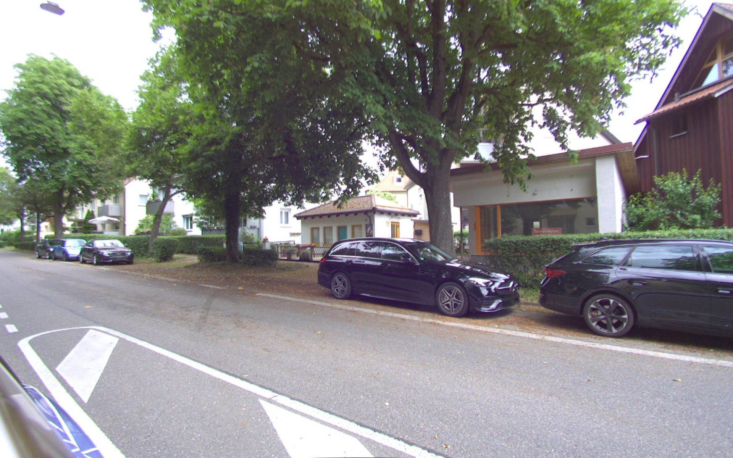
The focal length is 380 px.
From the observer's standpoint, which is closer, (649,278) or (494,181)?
(649,278)

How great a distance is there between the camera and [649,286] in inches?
207

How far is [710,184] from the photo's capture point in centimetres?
1229

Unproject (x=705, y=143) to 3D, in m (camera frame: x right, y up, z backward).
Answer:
(11.30, 2.67, -12.48)

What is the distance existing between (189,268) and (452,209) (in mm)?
13184

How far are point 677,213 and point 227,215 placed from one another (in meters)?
16.6

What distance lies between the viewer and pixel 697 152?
41.7ft

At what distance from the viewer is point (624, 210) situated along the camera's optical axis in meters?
13.7

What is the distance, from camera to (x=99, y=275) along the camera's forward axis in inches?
589

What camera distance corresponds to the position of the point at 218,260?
1801cm

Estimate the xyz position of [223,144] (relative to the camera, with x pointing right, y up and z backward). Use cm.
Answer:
(-481, 285, -1335)

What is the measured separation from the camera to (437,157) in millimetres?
10537

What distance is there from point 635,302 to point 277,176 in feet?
54.9

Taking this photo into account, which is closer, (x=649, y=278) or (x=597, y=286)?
(x=649, y=278)

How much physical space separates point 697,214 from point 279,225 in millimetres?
23772

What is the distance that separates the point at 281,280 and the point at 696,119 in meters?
15.0

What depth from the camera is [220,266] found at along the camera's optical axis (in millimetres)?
16972

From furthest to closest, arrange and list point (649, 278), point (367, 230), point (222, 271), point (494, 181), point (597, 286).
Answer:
point (367, 230), point (222, 271), point (494, 181), point (597, 286), point (649, 278)

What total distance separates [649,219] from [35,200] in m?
50.4

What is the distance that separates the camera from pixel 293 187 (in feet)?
56.8

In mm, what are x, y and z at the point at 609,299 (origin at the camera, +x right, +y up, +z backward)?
(3624, -1011, -5540)

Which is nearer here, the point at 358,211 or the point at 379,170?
the point at 379,170

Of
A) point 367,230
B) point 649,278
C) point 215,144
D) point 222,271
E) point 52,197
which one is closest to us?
point 649,278
